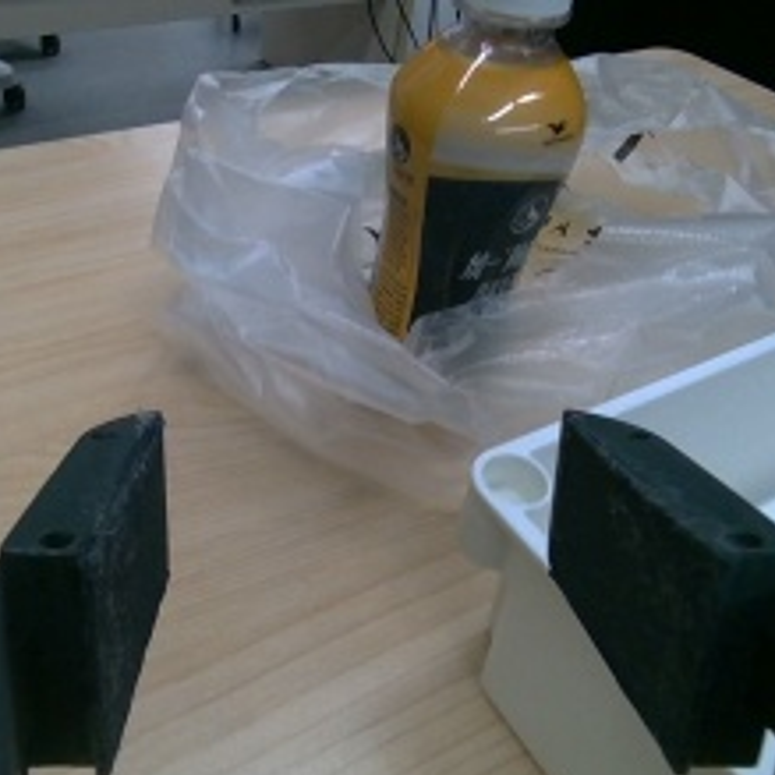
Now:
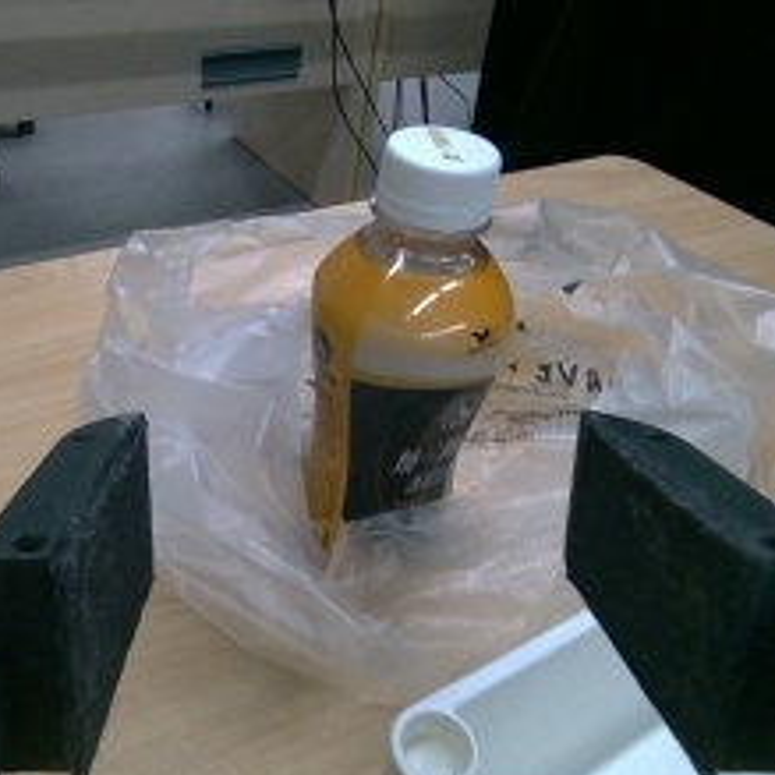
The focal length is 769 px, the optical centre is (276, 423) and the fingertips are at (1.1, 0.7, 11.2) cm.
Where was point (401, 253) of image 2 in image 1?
[484, 44]
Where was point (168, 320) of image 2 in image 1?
[241, 150]
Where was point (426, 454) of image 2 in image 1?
[494, 259]
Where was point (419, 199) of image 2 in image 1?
out of view
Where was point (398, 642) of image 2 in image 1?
[476, 399]
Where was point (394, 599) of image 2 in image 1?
[473, 363]
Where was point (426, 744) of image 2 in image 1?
[503, 487]
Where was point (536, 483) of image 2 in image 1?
[601, 278]
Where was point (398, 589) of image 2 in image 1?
[475, 355]
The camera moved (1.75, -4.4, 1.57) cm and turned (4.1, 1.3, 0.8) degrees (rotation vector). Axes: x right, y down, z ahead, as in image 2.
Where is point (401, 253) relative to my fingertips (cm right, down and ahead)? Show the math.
Same point in image 1: (484, 44)
Lens distortion: small
Corrected for the turn = (484, 44) rotated by (-4.1, -1.3, -0.8) degrees = (454, 109)
Disparity in y = 109 - 253 = -144 px
Pixels from centre = 109 - 423 = -314 px
Depth = (focal length × move down - pixels from centre × move ahead) / disparity = (769 × (-4.4) - (-314) × 1.57) / (-144) = (-3383.6 - (-492.98)) / (-144) = -2890.62 / (-144) = 20.1 cm
Right of the camera = (x - centre x) × depth / focal length = (401 - 276) × 20.1 / 769 = 3.3 cm
Down from the camera = (y - centre y) × depth / focal length = (253 - 423) × 20.1 / 769 = -4.4 cm
From the fingertips = (right, down, depth) - fingertips = (3.3, -4.4, 20.1) - (1.1, 0.7, 11.2) = (2.2, -5.1, 8.9) cm
Would the fingertips close on that exact spot? no
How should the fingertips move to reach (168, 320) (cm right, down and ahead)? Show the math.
Same point in image 1: (241, 150)
Lens distortion: small
Corrected for the turn = (241, 150) rotated by (-4.1, -1.3, -0.8) degrees = (221, 211)
Disparity in y = 211 - 320 = -109 px
Pixels from centre = 211 - 423 = -212 px
Depth = (focal length × move down - pixels from centre × move ahead) / disparity = (769 × (-4.4) - (-212) × 1.57) / (-109) = (-3383.6 - (-332.84)) / (-109) = -3050.76 / (-109) = 28.0 cm
Right of the camera = (x - centre x) × depth / focal length = (168 - 276) × 28.0 / 769 = -3.9 cm
Down from the camera = (y - centre y) × depth / focal length = (320 - 423) × 28.0 / 769 = -3.8 cm
From the fingertips = (right, down, depth) - fingertips = (-3.9, -3.8, 28.0) - (1.1, 0.7, 11.2) = (-5.0, -4.5, 16.8) cm
Would the fingertips close on that exact spot? no
